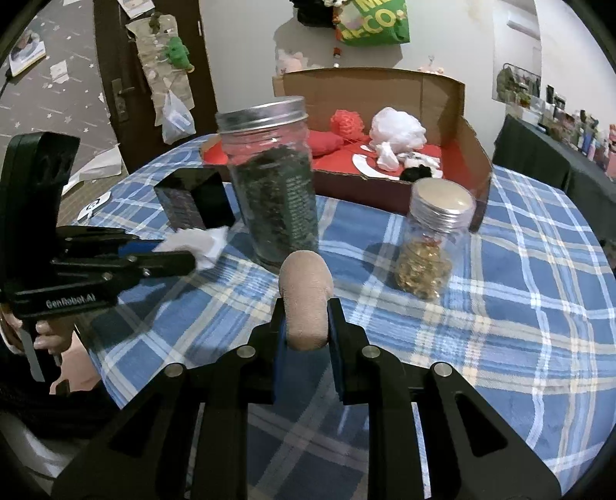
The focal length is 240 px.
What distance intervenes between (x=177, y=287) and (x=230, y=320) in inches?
2.63

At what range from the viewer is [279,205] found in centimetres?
14.8

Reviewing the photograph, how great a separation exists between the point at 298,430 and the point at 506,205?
0.334 meters

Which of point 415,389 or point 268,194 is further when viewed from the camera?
point 268,194

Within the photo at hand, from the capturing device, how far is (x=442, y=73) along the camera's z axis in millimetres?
764

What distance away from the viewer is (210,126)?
146.2 cm

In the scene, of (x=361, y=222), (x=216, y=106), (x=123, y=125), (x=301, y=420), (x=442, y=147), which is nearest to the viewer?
(x=301, y=420)

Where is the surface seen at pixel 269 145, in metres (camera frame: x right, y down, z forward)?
(-0.020, -0.055, 0.122)

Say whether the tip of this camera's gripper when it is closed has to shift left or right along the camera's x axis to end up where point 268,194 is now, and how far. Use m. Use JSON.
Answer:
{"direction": "left", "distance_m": 0.024}

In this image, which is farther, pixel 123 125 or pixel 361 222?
pixel 123 125

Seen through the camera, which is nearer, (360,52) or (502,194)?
(502,194)

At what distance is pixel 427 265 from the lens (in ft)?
0.449

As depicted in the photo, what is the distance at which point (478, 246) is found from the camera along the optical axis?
0.599 feet

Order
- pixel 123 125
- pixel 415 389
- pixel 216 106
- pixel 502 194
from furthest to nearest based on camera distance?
1. pixel 216 106
2. pixel 123 125
3. pixel 502 194
4. pixel 415 389

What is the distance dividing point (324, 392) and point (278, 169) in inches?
5.20

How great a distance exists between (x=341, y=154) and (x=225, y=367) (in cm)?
34.3

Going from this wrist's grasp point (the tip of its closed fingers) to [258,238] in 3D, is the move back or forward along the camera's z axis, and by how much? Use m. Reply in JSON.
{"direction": "forward", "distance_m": 0.041}

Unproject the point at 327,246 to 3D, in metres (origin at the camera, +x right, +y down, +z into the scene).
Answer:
(0.018, 0.001, 0.207)

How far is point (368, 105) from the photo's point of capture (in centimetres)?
38.4

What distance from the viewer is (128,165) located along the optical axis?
995 mm

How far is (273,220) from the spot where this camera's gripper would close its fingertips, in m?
0.063

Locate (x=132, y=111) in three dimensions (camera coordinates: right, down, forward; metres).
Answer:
(-0.959, -0.741, 0.891)

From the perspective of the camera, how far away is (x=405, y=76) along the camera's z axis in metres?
0.313

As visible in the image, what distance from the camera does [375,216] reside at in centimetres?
22.2

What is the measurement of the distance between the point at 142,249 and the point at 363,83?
17.12 inches

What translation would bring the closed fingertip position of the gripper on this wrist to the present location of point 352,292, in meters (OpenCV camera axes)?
(0.032, -0.003, 0.037)

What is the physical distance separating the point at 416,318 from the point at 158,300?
20.8 centimetres
